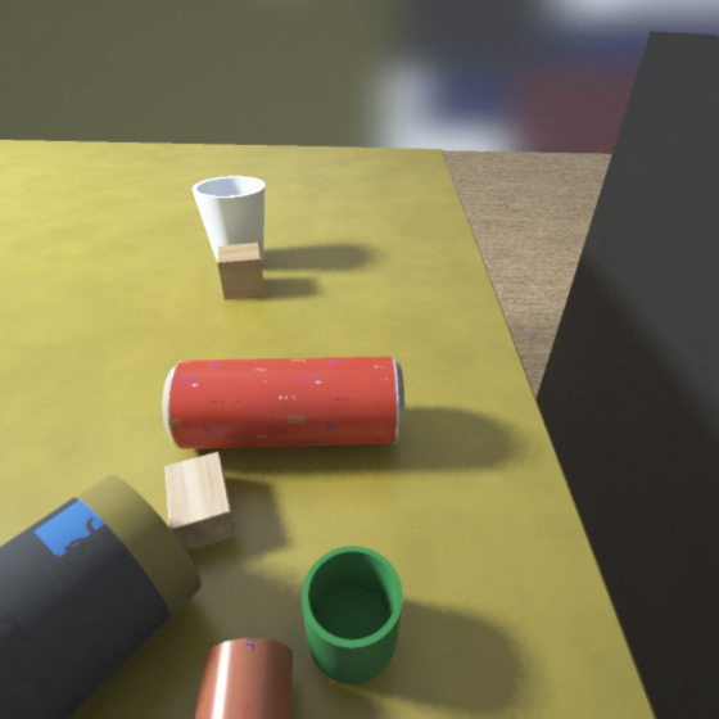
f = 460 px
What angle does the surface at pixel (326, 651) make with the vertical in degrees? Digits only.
1

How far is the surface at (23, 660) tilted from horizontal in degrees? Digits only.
48

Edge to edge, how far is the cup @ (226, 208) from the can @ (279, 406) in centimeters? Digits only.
20.6

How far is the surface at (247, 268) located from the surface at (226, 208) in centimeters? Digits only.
6.7

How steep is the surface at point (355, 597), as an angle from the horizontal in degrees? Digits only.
0

